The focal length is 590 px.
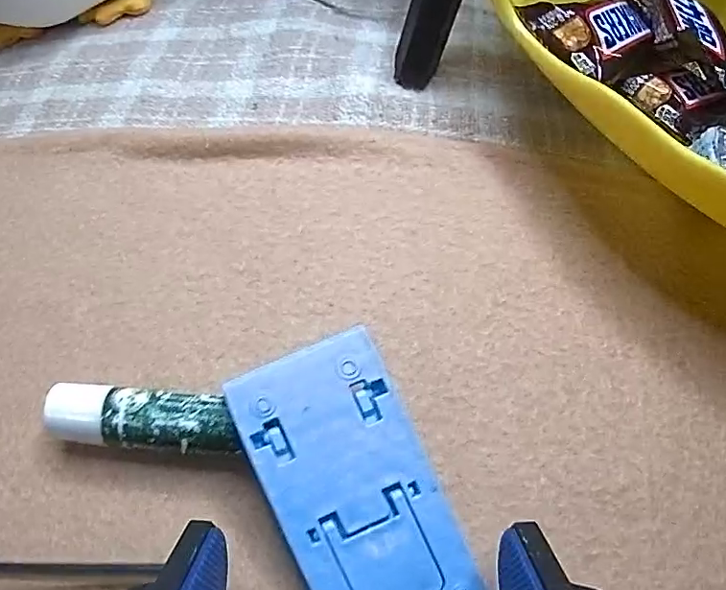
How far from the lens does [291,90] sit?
0.217 meters

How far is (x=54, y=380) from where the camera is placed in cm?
15.9

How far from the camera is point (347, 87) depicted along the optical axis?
0.708 ft

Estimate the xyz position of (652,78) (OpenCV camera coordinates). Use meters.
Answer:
(0.103, -0.081, 0.186)

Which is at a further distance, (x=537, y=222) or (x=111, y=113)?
(x=111, y=113)

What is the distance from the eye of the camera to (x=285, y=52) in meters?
0.231

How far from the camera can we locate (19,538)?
13.5 cm

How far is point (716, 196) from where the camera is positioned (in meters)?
0.136

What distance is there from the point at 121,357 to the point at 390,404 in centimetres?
8.2

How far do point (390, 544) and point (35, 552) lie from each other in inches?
3.84

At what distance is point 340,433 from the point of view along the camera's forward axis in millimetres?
132

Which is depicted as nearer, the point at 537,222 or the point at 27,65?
the point at 537,222

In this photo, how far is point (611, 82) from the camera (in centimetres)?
18.8

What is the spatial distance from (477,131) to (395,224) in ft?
0.169

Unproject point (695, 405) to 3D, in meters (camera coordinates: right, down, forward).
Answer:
(0.096, 0.029, 0.150)

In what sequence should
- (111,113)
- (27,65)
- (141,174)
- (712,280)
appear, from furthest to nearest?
(27,65), (111,113), (141,174), (712,280)

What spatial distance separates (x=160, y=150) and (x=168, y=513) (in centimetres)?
12.8

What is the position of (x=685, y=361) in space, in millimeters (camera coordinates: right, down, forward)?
(95, 17, 157)

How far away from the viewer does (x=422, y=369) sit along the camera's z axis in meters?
0.157

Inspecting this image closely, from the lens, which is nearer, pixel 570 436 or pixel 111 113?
pixel 570 436

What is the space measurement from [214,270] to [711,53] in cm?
18.4

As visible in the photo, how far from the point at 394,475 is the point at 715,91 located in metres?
0.168

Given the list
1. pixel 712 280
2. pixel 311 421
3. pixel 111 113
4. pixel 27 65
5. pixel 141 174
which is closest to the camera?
pixel 311 421
